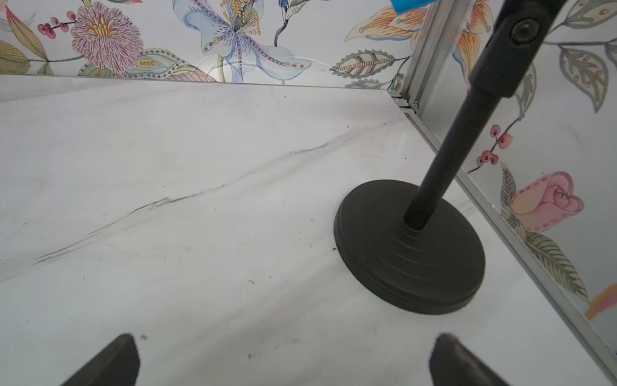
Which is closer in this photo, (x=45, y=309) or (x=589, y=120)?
(x=45, y=309)

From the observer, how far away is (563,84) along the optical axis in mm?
309

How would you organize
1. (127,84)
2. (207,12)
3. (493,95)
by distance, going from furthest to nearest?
1. (207,12)
2. (127,84)
3. (493,95)

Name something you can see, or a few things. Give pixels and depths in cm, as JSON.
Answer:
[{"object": "microphone stand", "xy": [412, 251], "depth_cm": 22.8}]

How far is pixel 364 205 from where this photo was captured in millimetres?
259

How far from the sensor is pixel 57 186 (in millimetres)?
236

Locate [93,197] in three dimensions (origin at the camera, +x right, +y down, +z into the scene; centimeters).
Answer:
(-17.8, 0.3, 23.4)

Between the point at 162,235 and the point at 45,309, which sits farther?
the point at 162,235

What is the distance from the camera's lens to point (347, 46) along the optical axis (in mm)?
466

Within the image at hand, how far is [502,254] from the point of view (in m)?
0.266

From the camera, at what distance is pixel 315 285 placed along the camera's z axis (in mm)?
215

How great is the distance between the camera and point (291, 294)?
207mm

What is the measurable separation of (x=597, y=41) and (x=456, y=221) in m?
0.198

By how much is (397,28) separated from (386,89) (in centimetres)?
9.0

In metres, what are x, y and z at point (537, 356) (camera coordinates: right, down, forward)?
(0.144, 0.096, 0.210)

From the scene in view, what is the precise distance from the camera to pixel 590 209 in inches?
11.41

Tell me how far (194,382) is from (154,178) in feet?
0.542

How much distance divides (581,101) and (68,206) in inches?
17.83
